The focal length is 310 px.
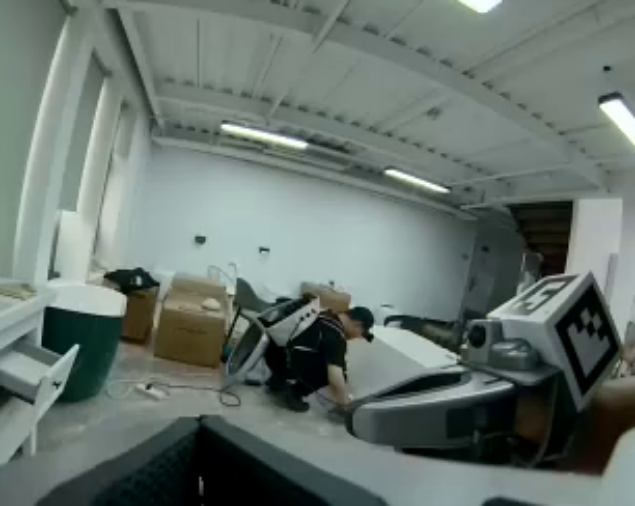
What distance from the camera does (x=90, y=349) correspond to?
1237mm

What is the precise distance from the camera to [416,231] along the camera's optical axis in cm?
581.7

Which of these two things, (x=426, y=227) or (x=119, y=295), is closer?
(x=119, y=295)

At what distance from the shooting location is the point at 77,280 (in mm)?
2417

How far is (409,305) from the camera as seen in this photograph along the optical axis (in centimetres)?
592.7

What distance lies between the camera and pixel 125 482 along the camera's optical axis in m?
0.054

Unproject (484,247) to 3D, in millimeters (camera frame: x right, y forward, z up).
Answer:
(3222, 6235, 103)

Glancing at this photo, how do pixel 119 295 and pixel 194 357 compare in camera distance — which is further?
pixel 194 357

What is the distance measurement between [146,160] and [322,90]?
2700 mm

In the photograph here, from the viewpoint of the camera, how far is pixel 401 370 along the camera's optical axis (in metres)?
2.496

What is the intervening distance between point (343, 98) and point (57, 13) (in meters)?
2.925

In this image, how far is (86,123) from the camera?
218.8cm

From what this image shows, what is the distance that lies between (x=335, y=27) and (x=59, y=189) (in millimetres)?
2384

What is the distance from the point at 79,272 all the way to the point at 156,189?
219.9cm

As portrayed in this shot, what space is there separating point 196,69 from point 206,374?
10.404ft

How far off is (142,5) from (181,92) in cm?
176.4

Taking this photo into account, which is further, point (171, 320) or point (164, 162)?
point (164, 162)

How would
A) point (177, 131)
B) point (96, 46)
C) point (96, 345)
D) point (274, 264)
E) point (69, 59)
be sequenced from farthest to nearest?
point (274, 264) > point (177, 131) > point (96, 46) > point (69, 59) > point (96, 345)

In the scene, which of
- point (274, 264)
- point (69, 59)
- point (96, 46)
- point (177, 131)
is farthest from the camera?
point (274, 264)

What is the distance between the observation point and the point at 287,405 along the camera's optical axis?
7.396 feet

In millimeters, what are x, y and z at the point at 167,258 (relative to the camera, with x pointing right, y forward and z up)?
(-2256, 4394, -78)

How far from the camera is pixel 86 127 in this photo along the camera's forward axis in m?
2.201

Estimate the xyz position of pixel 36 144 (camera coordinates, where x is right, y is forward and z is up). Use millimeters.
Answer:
(-1744, 1409, 760)
